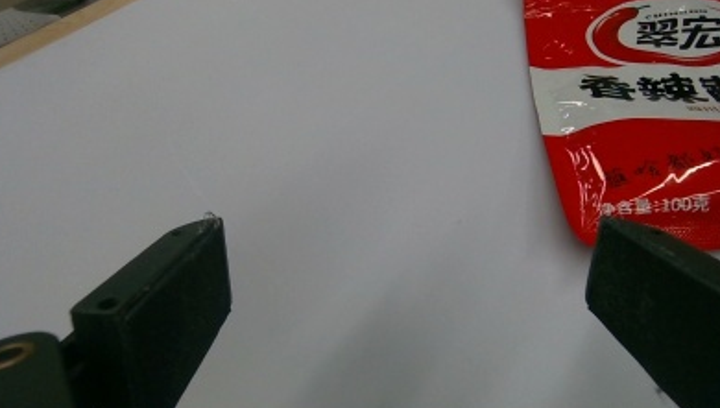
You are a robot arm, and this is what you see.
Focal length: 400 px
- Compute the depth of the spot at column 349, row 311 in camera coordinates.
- The spot at column 349, row 311 appears at a camera distance of 15.6 centimetres.
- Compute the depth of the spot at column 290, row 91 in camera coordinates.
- The spot at column 290, row 91 appears at a camera distance of 24.1 centimetres.
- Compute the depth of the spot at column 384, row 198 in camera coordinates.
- The spot at column 384, row 198 appears at a camera distance of 18.6 centimetres.
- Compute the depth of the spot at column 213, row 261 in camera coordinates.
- The spot at column 213, row 261 appears at a camera distance of 8.8 centimetres.
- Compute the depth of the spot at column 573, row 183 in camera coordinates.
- The spot at column 573, row 183 appears at a camera distance of 16.5 centimetres.
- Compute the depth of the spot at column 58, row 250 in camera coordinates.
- The spot at column 58, row 250 appears at a camera distance of 19.1 centimetres.
